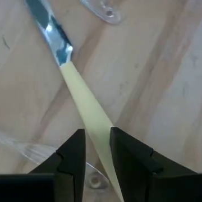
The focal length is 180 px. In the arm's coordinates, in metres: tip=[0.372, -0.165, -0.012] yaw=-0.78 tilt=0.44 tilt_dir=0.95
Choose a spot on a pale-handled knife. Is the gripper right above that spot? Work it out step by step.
Pale-handled knife: at (86, 106)
Spot straight below the gripper: (95, 134)
Error right in the picture ≈ -0.006 m
Error up in the picture ≈ 0.016 m
Picture right, in the arm's axes = (cos(yaw), sin(yaw)) = (cos(-0.78), sin(-0.78)) = (0.711, -0.703)
Picture up, in the arm's axes = (-sin(yaw), cos(yaw)) = (0.703, 0.711)
Move = error right * picture right + error up * picture up = -0.006 * (0.711, -0.703) + 0.016 * (0.703, 0.711) = (0.007, 0.016) m
Goal = tip + move = (0.372, -0.165) + (0.007, 0.016) = (0.379, -0.149) m
Length of the move = sqrt(0.007^2 + 0.016^2) = 0.017 m
Lined up (within 0.02 m)? 0.017 < 0.02, so yes
